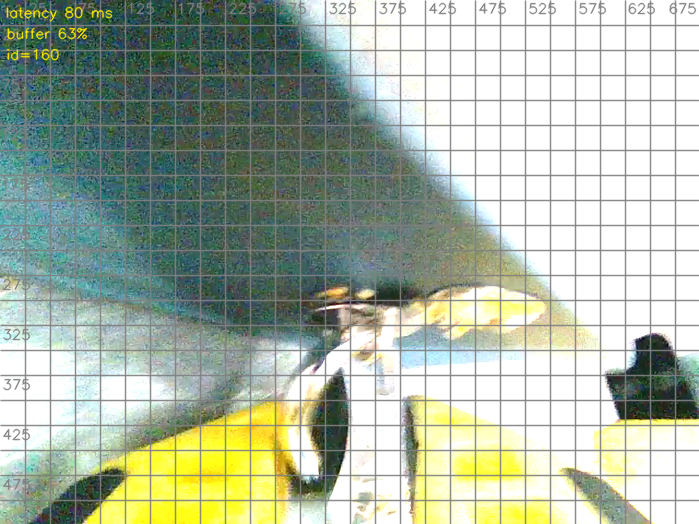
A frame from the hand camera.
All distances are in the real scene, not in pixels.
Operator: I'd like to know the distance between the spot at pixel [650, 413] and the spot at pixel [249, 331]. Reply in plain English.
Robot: Straight line: 18.7cm.
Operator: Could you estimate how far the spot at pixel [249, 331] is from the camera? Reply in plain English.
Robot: The camera is 10.6cm from the spot at pixel [249, 331].
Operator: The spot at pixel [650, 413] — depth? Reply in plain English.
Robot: The depth is 18.9cm.
